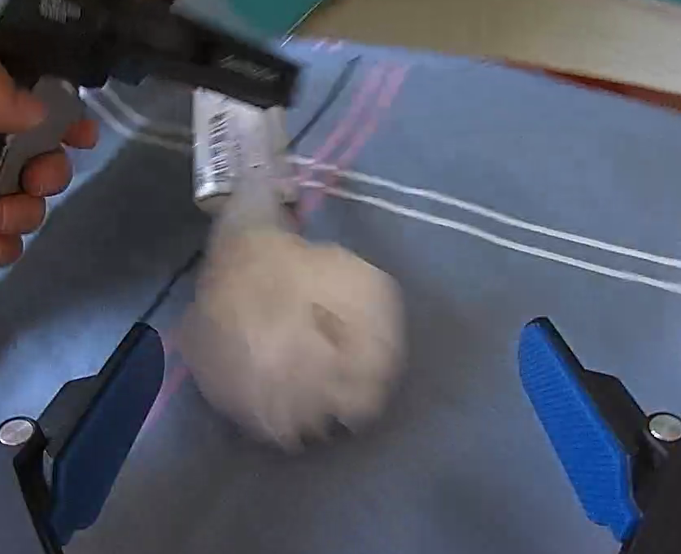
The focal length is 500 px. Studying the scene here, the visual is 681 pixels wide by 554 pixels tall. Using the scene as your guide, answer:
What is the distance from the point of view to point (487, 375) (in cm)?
18.4

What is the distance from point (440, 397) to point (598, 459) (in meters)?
0.106

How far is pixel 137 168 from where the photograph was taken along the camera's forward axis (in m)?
0.288

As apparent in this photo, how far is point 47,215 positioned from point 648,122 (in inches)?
14.38

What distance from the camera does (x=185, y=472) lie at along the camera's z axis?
0.586 feet

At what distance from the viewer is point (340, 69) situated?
0.994ft

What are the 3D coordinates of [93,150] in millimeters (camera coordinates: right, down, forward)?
(-170, -81, 305)

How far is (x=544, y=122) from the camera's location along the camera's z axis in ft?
0.820

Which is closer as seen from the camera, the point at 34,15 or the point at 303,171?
the point at 34,15

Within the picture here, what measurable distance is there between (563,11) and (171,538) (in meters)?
1.380

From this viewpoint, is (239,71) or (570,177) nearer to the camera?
(239,71)

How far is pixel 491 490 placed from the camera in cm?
15.9

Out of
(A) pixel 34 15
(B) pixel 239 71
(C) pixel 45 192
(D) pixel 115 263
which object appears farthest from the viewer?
(D) pixel 115 263

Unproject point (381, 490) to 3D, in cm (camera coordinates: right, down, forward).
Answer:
(1.4, 7.6, 16.6)

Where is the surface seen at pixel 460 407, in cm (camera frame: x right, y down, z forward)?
(4.4, 4.9, 17.9)

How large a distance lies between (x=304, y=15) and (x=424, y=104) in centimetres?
100.4

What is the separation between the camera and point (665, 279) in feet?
0.616

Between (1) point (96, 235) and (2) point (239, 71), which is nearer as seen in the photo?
(2) point (239, 71)

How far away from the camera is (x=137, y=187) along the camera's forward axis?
277 millimetres

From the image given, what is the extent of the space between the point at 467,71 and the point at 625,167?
0.375 ft

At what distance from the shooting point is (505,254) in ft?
0.699

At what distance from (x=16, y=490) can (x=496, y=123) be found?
265mm

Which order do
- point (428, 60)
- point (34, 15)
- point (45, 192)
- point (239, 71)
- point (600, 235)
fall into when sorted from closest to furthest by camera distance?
point (34, 15)
point (45, 192)
point (239, 71)
point (600, 235)
point (428, 60)
